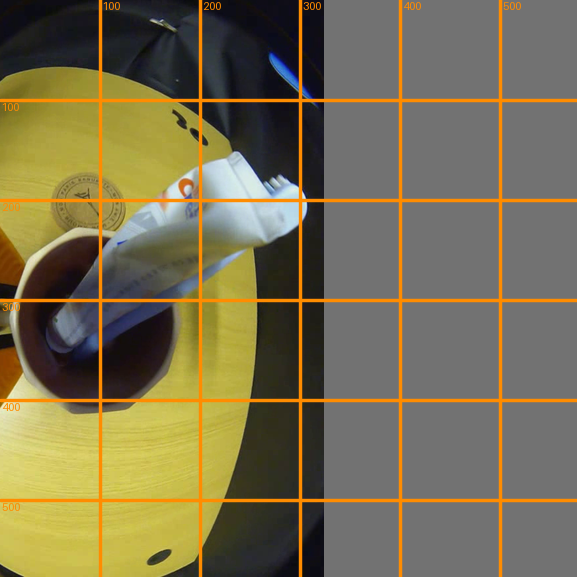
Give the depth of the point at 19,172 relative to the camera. ~16.9 cm
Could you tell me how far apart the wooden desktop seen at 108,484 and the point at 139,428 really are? ~8.4 cm
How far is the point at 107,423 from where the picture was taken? ~17.3 cm
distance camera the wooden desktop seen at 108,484 ~15.3 cm
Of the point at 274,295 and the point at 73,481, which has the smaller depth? The point at 73,481
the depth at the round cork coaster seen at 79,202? ~20.4 cm
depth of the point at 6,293 ~8.3 cm
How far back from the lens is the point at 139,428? ~19.0 cm
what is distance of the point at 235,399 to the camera ~27.8 cm
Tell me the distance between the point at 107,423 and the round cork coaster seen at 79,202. ~23.6 cm
